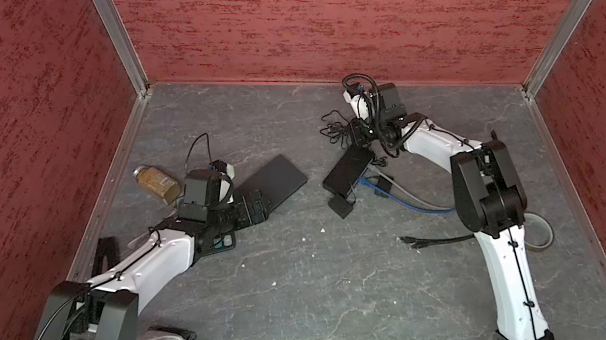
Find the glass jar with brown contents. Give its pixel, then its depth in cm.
(163, 186), 95.7 cm
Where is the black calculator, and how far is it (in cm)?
(224, 239), 90.7 cm
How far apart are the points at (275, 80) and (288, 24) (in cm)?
22.1
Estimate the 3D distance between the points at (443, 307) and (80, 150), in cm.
88.3
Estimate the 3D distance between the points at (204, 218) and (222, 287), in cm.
23.5
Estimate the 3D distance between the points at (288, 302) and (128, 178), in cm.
50.7
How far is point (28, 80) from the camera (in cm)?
79.0
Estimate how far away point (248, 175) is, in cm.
103.6
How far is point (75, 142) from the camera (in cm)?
95.3
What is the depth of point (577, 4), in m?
1.04
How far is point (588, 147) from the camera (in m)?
1.02
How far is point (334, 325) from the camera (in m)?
0.81
